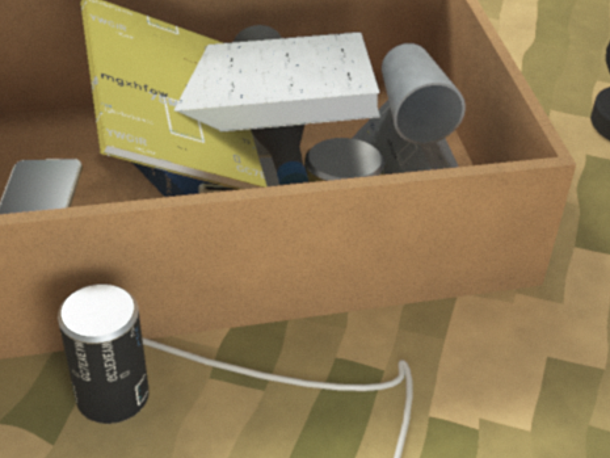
[INFO] the can at (105, 353) camera distance: 33.4 inches.
[INFO] less depth (point (264, 378) vs point (112, 163)): Point (264, 378).
[INFO] point (432, 179) depth from viewpoint: 36.3 inches.
[INFO] the book at (282, 83) distance to camera: 40.2 inches.
